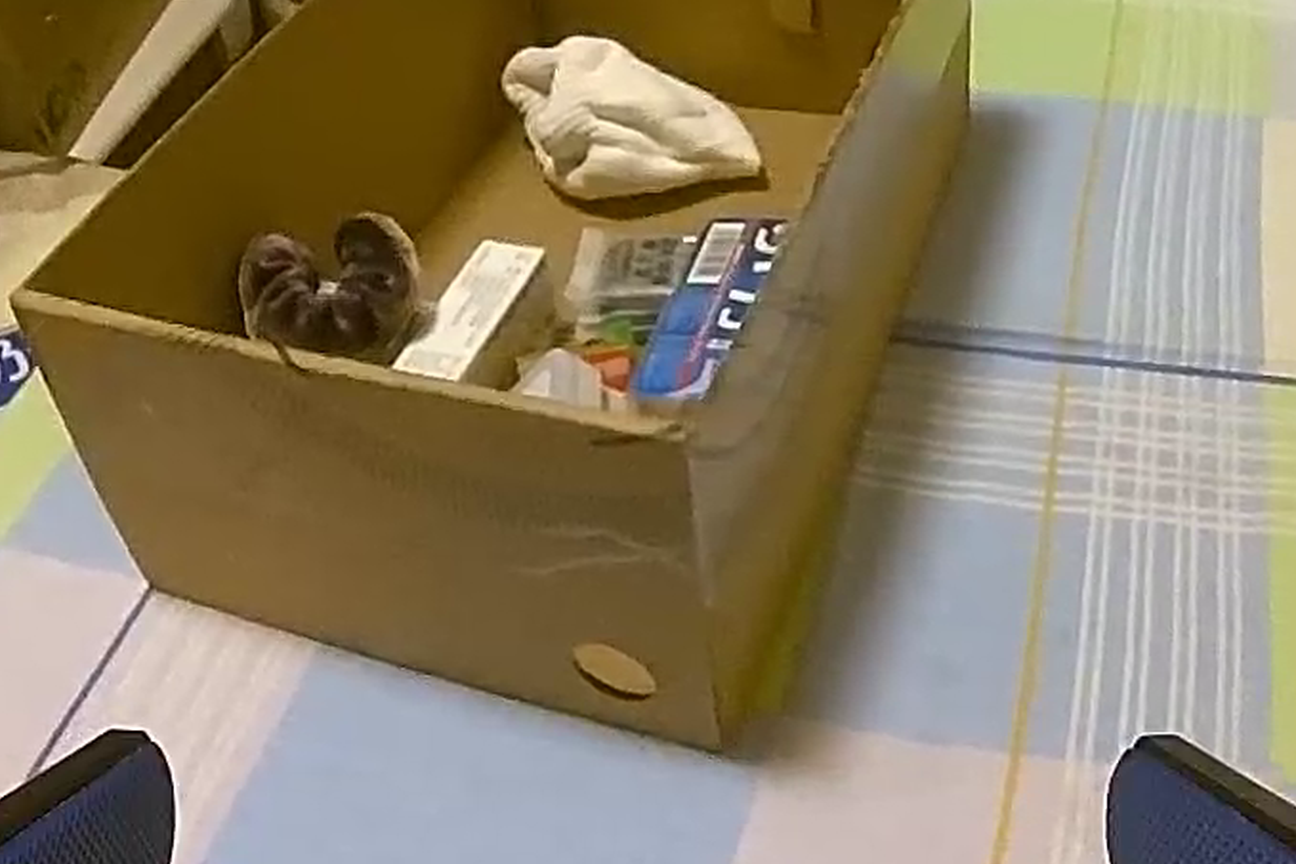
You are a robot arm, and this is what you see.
- If the white cloth at pixel (x=628, y=117) had to go to where the dark scrunchie at pixel (x=333, y=288) is, what would the move be in the camera's left/right, up/down and forward/back directions?
1: 3.9 inches right, 3.1 inches down and 4.1 inches back
2: 3.9 inches right, 3.1 inches up and 4.1 inches back
3: 3.9 inches left, 3.1 inches down and 4.1 inches back
4: 3.9 inches left, 3.1 inches up and 4.1 inches back
- 3
- To put the open cardboard box at pixel (x=457, y=536) at the dark scrunchie, which way in the frame must it move? Pick up or down.
1: up
2: down
- 1
- Is the width of the white cloth at pixel (x=628, y=117) larger than 8.4 inches?
1: Yes
2: No
- 2
- If someone dragged the open cardboard box at pixel (x=457, y=536) to the white cloth at pixel (x=628, y=117), would that drag bring the object closer to the camera or farther from it?
1: closer
2: farther
- 2
